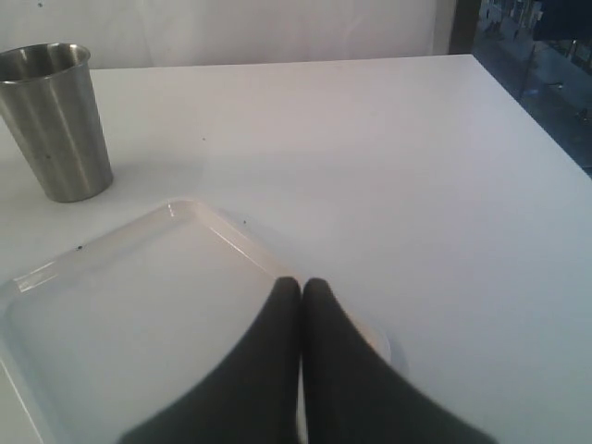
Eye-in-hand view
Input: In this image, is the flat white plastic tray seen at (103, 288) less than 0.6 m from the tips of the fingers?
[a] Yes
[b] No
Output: [a]
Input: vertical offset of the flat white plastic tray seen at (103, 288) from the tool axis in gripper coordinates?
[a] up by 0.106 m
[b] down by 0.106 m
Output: [b]
